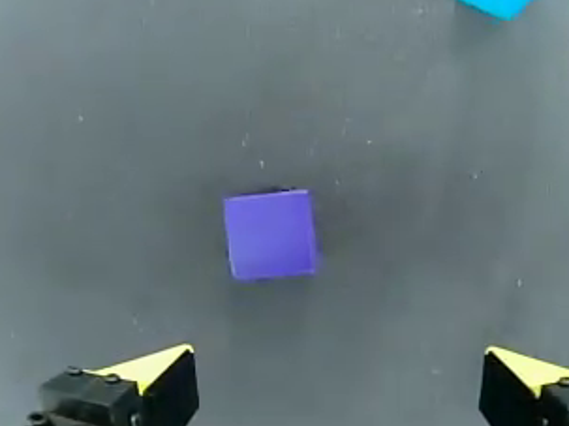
| viewer distance to the purple cube at [271, 235] | 0.142 metres |
| pixel [440, 32] depth estimate | 0.160 metres |
| sensor-to-pixel [211, 14] distance | 0.172 metres |
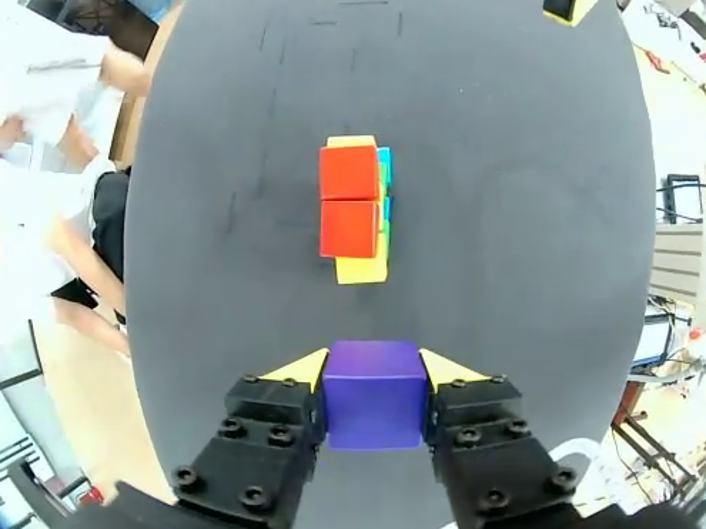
| viewer distance to the purple cube at [374, 394] | 0.090 metres |
| pixel [164, 100] depth estimate | 0.297 metres |
| sensor-to-pixel [300, 201] distance | 0.283 metres |
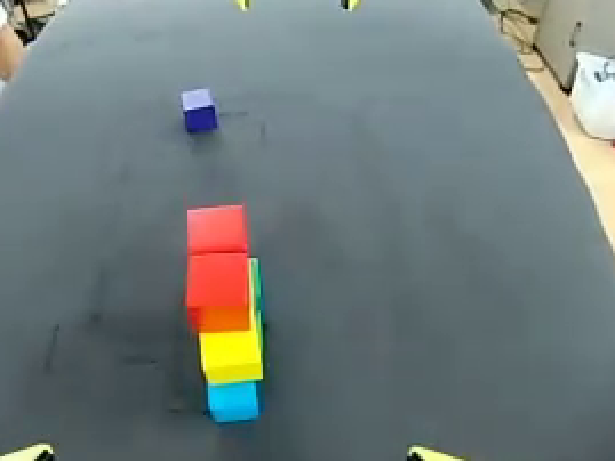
| viewer distance to the purple cube at [200, 110] | 0.453 metres |
| pixel [478, 92] depth estimate | 0.533 metres |
| sensor-to-pixel [97, 359] distance | 0.320 metres |
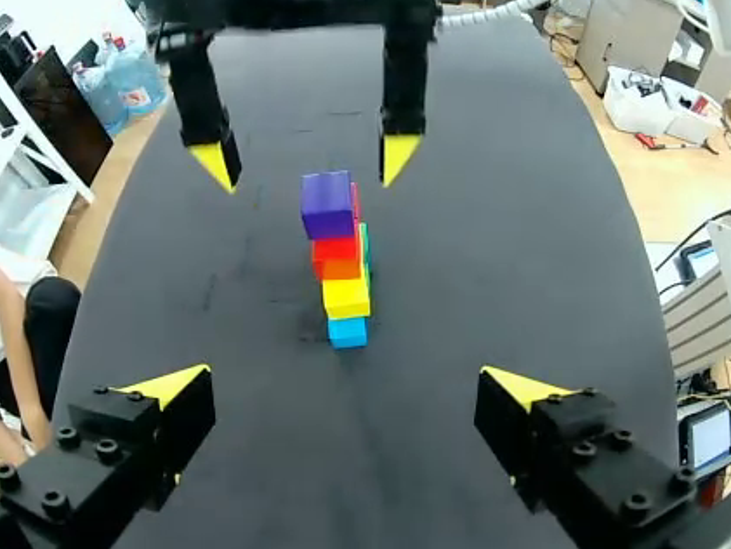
| viewer distance to pixel [514, 363] | 0.308 metres |
| the purple cube at [329, 202] depth estimate | 0.217 metres |
| sensor-to-pixel [448, 240] distance | 0.367 metres |
